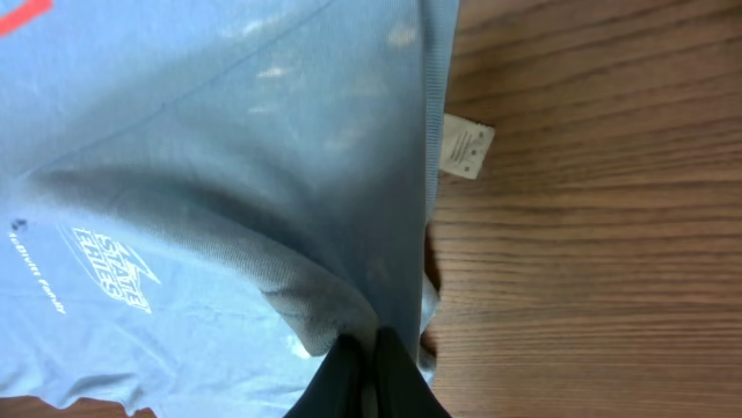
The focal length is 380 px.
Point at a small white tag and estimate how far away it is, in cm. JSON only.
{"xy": [466, 148], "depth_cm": 17.6}
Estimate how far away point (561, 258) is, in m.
0.19
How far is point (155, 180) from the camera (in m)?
0.20
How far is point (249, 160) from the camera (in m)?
0.19
